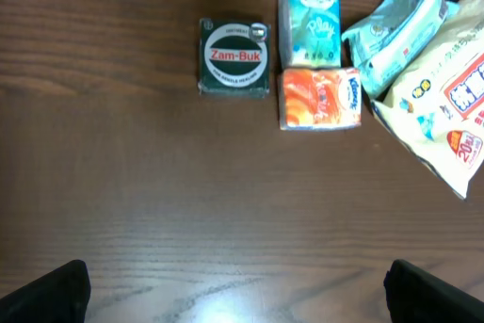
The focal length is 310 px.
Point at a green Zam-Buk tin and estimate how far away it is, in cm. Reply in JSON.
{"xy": [234, 41], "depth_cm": 27.0}
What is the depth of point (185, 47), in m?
0.29
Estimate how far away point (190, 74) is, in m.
0.29
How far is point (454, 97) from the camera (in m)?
0.28
